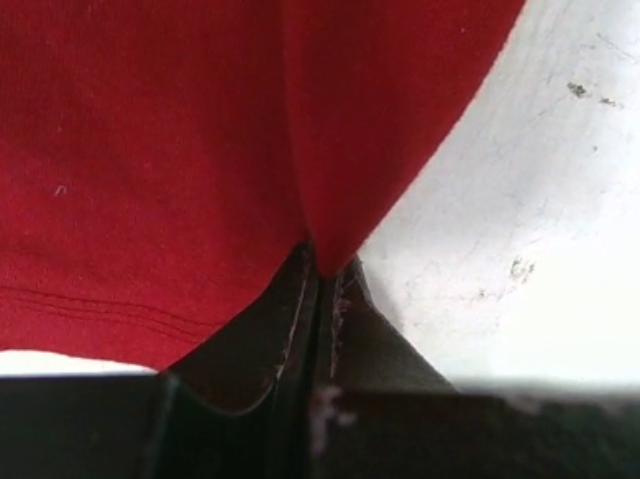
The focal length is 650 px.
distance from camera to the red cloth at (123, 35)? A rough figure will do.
About 112 mm.
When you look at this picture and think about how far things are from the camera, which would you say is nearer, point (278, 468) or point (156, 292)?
Point (278, 468).
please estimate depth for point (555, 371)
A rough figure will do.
About 190 mm.
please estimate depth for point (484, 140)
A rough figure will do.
About 130 mm.
